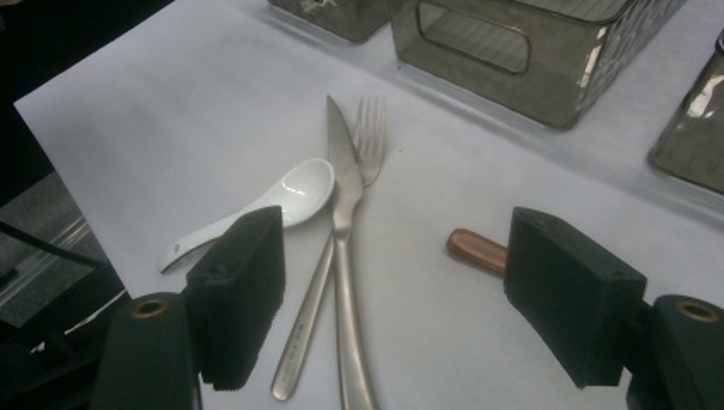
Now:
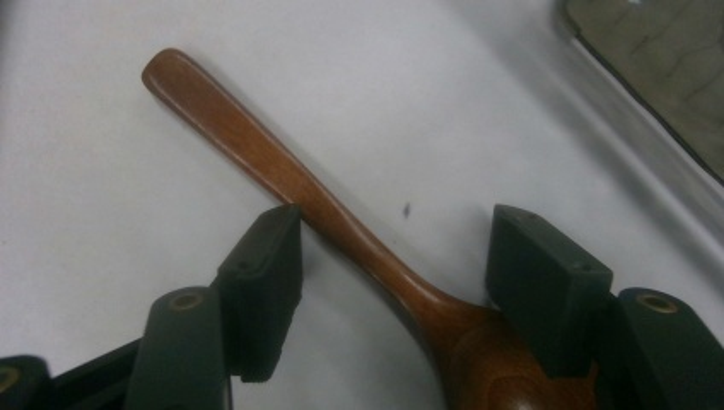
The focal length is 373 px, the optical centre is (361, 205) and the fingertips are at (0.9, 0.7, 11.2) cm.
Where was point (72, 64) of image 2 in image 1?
[399, 249]
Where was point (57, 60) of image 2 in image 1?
[390, 249]
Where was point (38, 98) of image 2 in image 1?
[384, 271]
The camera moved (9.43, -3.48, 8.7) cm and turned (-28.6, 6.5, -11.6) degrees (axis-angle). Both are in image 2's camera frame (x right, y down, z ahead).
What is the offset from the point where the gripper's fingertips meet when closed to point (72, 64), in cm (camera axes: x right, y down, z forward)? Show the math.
In image 1: (399, 249)
Lens distortion: small
With the camera's turn undone = (399, 249) rotated by (28.6, -6.5, 11.6) degrees = (367, 60)
Parallax in x = 367 - 72 = 295 px
Pixels from centre = 367 - 361 = 6 px
Depth = (focal length * move right - pixels from centre * move ahead) / parallax = (373 * 9.43 - 6 * 8.7) / 295 = (3517.39 - 52.2) / 295 = 3465.19 / 295 = 11.7 cm
Right of the camera: about -9.2 cm
Down from the camera: about -4.5 cm
Offset = (right, down, depth) - fingertips = (-9.2, -4.5, 11.7) - (0.9, 0.7, 11.2) = (-10.1, -5.2, 0.5) cm
Between the fingers? no
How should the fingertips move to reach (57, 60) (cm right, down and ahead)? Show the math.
In image 1: (390, 249)
Lens distortion: small
With the camera's turn undone = (390, 249) rotated by (28.6, -6.5, 11.6) degrees = (358, 57)
Parallax in x = 358 - 57 = 301 px
Pixels from centre = 358 - 361 = -3 px
Depth = (focal length * move right - pixels from centre * move ahead) / parallax = (373 * 9.43 - (-3) * 8.7) / 301 = (3517.39 - (-26.1)) / 301 = 3543.49 / 301 = 11.8 cm
Right of the camera = (x - centre x) * depth / focal length = (57 - 361) * 11.8 / 373 = -9.6 cm
Down from the camera = (y - centre y) * depth / focal length = (60 - 205) * 11.8 / 373 = -4.6 cm
Offset = (right, down, depth) - fingertips = (-9.6, -4.6, 11.8) - (0.9, 0.7, 11.2) = (-10.5, -5.3, 0.6) cm
Between the fingers? no
